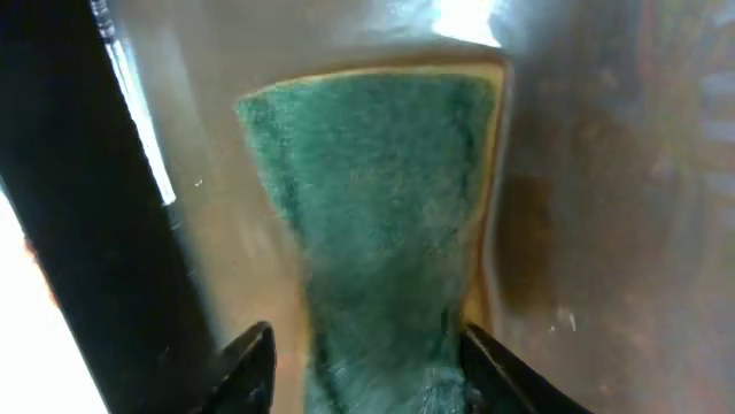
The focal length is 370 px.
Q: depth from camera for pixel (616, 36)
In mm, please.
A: 78
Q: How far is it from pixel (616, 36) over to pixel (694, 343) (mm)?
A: 78
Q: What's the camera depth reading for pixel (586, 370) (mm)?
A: 101
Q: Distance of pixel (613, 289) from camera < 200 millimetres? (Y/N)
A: Y.
